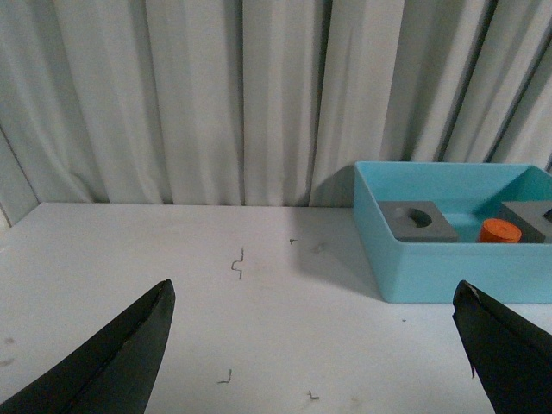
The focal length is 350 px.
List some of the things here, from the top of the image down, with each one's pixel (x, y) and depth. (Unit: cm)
1. gray curtain: [180, 102]; 53.1 cm
2. gray block with hole: [534, 218]; 47.4 cm
3. gray block with hole: [408, 221]; 47.6 cm
4. orange cylinder: [498, 230]; 46.2 cm

